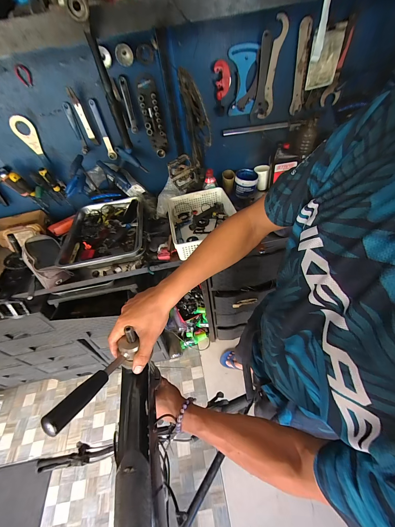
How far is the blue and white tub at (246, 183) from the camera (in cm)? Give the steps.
Endpoints: (245, 168), (245, 199)
Real size ≈ 14.3 cm
Size in the image = 199 - 168 = 31 px
Focal length ≈ 220 px
Depth = focal length × real size / size in the image = 220 × 14.3 / 31 = 101.5 cm
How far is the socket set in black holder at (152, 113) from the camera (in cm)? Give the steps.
Endpoints: (143, 78), (161, 158)
Real size ≈ 31.0 cm
Size in the image = √((161 - 143)² + (158 - 78)²) = 82 px
Depth = focal length × real size / size in the image = 220 × 31.0 / 82 = 83.2 cm
